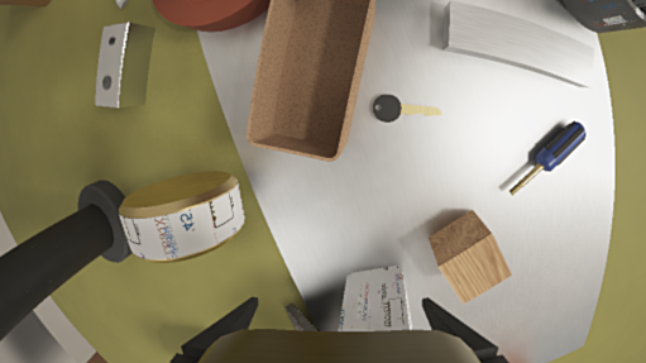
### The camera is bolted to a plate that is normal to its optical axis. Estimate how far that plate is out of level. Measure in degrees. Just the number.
19

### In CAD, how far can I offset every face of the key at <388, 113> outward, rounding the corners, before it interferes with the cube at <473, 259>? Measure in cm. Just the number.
7

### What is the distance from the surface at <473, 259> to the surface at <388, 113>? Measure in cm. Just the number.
11

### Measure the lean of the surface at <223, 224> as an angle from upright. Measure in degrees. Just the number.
17

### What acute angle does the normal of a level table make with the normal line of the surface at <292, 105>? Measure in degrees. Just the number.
0

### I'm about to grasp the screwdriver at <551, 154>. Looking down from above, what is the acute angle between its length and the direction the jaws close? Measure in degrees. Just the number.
43

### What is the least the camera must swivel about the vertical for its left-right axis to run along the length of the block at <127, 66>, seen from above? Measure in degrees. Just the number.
79

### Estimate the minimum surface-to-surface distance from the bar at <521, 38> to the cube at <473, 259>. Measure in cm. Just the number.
11

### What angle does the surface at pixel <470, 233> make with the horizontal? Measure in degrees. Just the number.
90

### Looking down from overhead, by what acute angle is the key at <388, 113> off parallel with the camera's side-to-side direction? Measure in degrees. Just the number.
10

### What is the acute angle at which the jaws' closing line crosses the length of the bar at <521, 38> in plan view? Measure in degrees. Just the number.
4

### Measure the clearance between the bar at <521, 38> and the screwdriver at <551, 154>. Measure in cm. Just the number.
3

